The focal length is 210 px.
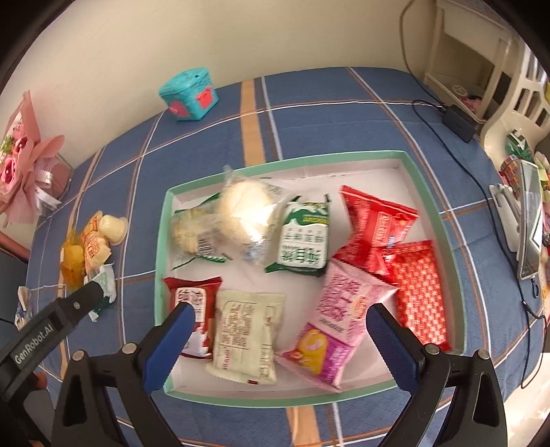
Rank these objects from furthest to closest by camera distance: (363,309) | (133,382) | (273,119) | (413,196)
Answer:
(273,119) > (413,196) > (363,309) > (133,382)

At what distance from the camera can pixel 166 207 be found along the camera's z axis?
0.221 meters

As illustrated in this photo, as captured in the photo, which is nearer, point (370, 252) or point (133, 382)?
point (133, 382)

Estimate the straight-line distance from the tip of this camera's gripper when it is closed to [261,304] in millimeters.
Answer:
60

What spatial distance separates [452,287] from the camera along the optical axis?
15.1 cm

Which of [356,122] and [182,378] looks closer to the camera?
[182,378]

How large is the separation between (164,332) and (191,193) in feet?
0.645

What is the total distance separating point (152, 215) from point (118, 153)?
10.15 inches

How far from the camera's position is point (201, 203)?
0.232m

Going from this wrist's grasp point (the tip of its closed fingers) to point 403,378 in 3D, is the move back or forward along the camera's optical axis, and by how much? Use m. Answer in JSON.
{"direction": "back", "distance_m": 0.069}

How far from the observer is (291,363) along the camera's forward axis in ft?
0.494

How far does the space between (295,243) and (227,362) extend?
121 millimetres

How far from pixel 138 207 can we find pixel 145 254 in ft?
0.273

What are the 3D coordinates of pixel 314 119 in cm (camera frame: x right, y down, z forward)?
(5.2, -18.0, 26.9)

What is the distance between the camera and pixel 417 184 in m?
0.194

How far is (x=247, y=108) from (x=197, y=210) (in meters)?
0.209

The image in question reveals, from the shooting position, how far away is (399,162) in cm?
21.3

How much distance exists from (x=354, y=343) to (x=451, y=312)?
0.377 feet

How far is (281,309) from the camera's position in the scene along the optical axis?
0.187 m

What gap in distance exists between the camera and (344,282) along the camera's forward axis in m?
0.156

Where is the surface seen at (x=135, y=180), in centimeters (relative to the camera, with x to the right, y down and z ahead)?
(-24.3, -10.5, 28.6)

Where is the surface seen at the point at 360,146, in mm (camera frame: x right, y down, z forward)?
(107, -126, 243)

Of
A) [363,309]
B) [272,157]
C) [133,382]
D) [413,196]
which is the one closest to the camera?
[133,382]

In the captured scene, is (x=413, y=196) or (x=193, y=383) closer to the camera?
(x=193, y=383)

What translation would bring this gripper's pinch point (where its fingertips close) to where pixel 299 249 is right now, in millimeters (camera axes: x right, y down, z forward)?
(16, -30, 51)

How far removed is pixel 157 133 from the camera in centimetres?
32.8

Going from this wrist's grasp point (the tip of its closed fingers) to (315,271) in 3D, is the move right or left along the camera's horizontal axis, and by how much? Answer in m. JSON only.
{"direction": "right", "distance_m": 0.031}
